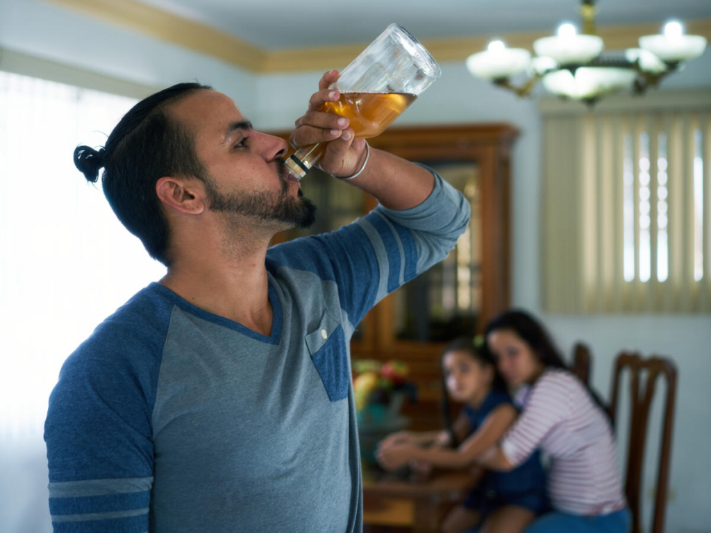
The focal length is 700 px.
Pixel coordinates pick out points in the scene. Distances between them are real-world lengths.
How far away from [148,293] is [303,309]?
0.77 ft

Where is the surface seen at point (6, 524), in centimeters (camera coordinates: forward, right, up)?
(280, -139, -103)

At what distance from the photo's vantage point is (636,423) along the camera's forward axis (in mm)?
2432

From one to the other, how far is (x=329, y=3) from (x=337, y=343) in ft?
8.56

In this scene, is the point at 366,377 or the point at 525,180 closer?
the point at 366,377

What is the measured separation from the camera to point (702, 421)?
376cm

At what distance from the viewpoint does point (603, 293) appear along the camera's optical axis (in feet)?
12.6

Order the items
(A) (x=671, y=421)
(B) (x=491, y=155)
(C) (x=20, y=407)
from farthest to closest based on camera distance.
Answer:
1. (B) (x=491, y=155)
2. (C) (x=20, y=407)
3. (A) (x=671, y=421)

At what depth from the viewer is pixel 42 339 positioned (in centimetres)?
287

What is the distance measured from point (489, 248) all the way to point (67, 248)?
201cm

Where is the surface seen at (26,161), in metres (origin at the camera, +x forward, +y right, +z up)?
(2.78, -1.31, 0.42)

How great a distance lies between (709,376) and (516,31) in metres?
2.13

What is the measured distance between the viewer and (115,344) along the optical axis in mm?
868

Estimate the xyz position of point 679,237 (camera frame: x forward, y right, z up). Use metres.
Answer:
(3.71, 1.71, 0.15)

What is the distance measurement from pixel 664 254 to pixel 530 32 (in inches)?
55.2

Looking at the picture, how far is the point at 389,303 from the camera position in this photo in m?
3.80

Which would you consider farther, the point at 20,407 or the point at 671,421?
the point at 20,407

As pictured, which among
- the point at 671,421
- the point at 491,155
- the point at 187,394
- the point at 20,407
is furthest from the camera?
the point at 491,155

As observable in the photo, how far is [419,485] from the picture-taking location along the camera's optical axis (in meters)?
2.12

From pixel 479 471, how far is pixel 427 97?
2.46 m

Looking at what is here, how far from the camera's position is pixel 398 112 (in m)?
1.07

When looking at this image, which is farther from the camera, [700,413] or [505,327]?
[700,413]

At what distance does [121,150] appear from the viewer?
3.41ft
